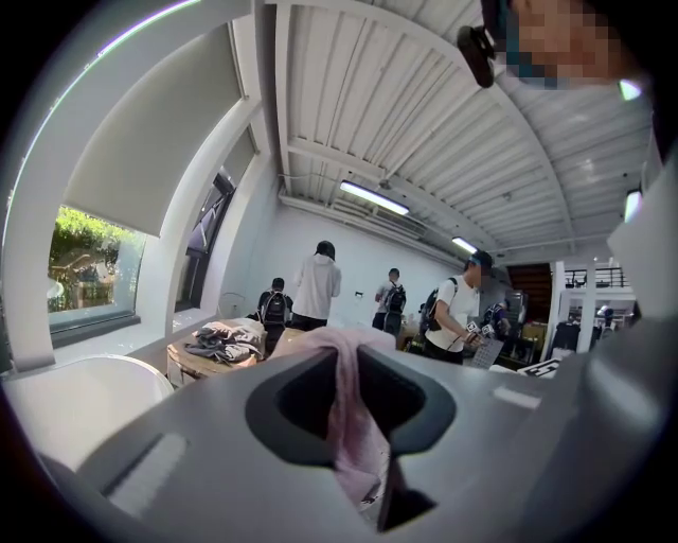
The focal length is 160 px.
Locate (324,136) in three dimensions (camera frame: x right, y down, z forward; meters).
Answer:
(-0.255, -1.738, 1.676)

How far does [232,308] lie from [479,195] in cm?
404.7

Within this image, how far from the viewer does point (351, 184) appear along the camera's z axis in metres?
2.136

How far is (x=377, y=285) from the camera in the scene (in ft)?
11.955

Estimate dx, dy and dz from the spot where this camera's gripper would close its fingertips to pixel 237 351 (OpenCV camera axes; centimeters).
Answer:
(-65.4, 43.5, 68.7)

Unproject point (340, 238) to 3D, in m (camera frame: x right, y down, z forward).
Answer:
(-0.085, -0.733, 3.470)

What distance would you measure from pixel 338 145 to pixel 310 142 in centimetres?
37.8

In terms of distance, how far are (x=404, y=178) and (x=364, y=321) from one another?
295.7 centimetres

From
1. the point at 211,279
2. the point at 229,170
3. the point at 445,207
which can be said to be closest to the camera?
the point at 229,170

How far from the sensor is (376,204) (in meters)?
2.957

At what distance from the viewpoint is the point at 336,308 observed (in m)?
3.380

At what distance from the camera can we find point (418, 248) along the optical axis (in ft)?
11.851

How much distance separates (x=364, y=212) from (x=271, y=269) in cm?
224.8

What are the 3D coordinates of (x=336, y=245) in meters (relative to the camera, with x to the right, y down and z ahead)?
(-0.177, -0.561, 3.438)

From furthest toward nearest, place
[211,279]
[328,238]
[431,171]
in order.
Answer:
1. [328,238]
2. [431,171]
3. [211,279]

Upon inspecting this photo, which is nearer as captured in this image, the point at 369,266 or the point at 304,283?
the point at 304,283

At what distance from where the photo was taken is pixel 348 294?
3464 mm

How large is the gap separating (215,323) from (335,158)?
224.6 cm

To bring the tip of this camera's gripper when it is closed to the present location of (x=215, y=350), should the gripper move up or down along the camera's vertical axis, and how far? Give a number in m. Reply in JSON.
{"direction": "down", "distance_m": 0.412}

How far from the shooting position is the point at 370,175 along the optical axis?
1990 mm

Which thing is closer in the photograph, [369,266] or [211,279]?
[211,279]

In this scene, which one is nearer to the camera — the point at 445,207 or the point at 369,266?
the point at 445,207

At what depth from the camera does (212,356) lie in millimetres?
687

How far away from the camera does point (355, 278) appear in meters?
3.523

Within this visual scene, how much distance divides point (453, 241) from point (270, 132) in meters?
3.558

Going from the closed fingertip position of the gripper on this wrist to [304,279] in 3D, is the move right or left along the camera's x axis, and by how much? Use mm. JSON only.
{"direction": "left", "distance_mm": 374}

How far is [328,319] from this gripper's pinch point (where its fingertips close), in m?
2.839
